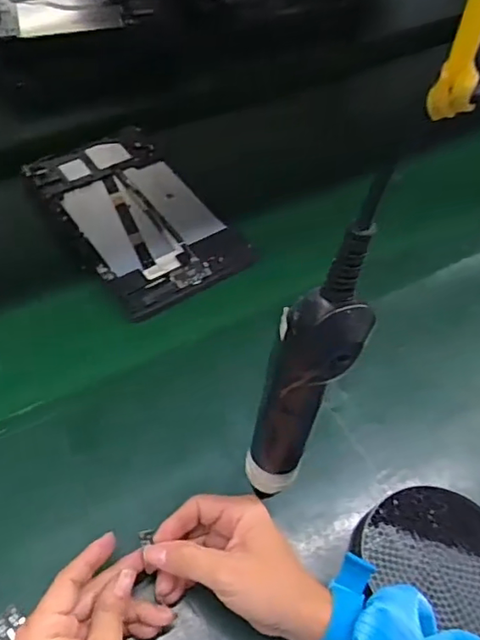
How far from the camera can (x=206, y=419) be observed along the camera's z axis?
45.3 centimetres

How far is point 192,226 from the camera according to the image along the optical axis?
57.3 centimetres

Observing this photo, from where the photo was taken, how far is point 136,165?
25.00 inches

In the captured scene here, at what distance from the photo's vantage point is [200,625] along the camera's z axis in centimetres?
37.3

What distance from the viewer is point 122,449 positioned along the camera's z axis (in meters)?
0.454

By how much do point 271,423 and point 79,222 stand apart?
1.130 ft

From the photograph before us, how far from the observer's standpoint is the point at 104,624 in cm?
31.8

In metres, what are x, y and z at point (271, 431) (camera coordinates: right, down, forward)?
(0.018, 0.068, 0.337)

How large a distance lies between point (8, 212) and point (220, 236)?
0.233 metres

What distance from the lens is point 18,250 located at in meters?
0.583

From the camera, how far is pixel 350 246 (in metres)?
0.232

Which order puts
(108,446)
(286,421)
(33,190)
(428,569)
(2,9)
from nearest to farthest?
1. (286,421)
2. (428,569)
3. (108,446)
4. (33,190)
5. (2,9)

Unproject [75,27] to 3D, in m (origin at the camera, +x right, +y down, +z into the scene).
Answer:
(-0.210, -0.367, 0.727)

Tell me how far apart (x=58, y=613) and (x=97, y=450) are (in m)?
0.155

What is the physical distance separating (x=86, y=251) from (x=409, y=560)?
400 mm

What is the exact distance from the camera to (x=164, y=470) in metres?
0.449

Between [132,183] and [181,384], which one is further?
[132,183]

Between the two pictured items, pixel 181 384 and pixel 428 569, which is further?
pixel 181 384

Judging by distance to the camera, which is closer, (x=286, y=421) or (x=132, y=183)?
(x=286, y=421)

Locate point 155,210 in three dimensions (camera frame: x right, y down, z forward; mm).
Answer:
(-90, -112, 589)

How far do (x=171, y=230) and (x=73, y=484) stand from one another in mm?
269

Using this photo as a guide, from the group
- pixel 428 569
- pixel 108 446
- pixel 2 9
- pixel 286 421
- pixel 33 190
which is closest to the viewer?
pixel 286 421

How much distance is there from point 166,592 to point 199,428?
0.445ft
